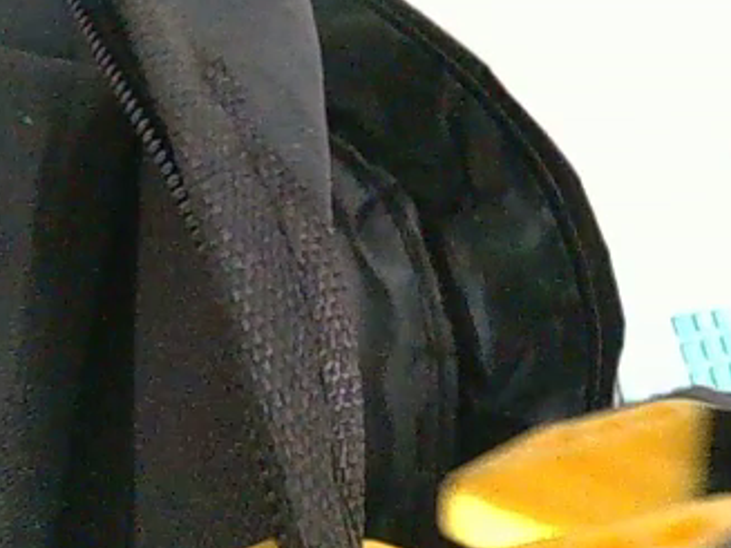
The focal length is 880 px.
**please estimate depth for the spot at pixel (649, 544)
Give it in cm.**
About 14.3 centimetres from the camera.

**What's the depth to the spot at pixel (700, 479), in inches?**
Around 8.1 inches.

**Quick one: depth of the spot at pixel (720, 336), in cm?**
58.7 centimetres.

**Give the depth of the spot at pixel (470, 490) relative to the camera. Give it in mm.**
Its depth is about 213 millimetres.

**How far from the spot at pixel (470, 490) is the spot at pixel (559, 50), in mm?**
Just about 384 millimetres.

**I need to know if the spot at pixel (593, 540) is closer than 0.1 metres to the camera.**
nope

